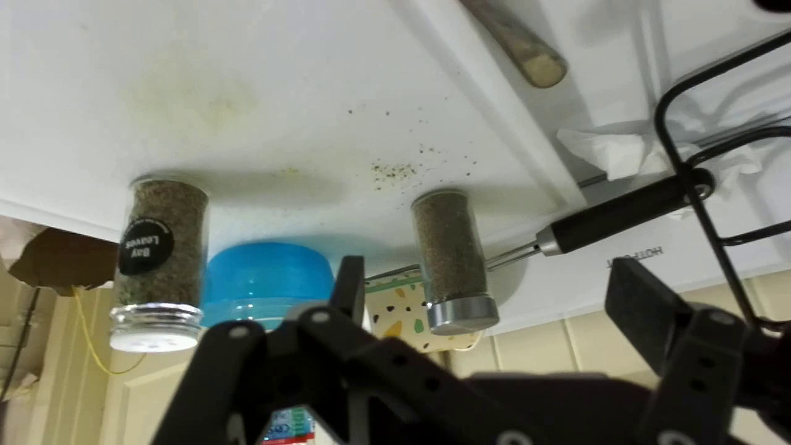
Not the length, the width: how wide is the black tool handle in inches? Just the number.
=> 1.0
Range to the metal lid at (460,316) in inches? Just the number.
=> 10.6
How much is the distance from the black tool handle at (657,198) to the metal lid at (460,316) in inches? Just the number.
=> 7.3
